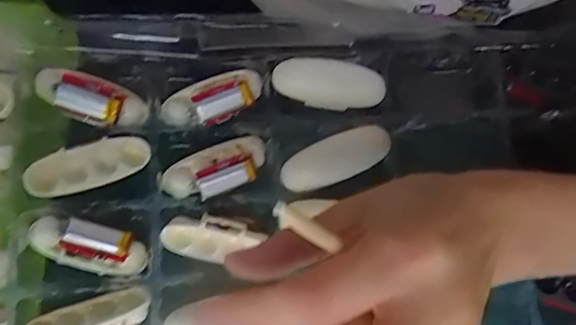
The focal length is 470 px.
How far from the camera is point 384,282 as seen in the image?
0.138m

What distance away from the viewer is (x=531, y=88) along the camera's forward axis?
1.008 feet

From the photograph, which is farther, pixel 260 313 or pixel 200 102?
pixel 200 102

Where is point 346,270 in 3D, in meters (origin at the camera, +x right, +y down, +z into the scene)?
(0.017, 0.032, 0.138)

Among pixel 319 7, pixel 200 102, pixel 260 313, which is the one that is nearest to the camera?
pixel 260 313

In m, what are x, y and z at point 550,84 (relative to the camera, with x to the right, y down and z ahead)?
(0.167, -0.050, 0.302)

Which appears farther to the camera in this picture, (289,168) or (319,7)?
(319,7)

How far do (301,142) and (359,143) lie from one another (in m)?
0.036

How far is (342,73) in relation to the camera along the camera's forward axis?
0.288m

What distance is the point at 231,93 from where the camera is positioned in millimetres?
284

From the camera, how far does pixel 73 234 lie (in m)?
0.253

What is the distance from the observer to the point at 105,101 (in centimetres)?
26.8

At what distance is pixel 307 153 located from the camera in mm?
286

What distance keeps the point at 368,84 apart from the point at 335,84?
2.0cm

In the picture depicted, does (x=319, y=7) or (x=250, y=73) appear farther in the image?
(x=319, y=7)

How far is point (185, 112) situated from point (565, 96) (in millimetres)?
238

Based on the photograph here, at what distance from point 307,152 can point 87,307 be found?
15.1 cm

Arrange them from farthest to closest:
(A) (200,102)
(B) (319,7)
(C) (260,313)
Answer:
(B) (319,7) → (A) (200,102) → (C) (260,313)

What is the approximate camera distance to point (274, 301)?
137 mm

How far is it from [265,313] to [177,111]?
0.596ft

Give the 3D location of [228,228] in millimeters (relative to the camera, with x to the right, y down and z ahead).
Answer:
(-35, 39, 278)

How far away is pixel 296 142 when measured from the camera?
292 mm

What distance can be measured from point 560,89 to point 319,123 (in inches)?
6.09
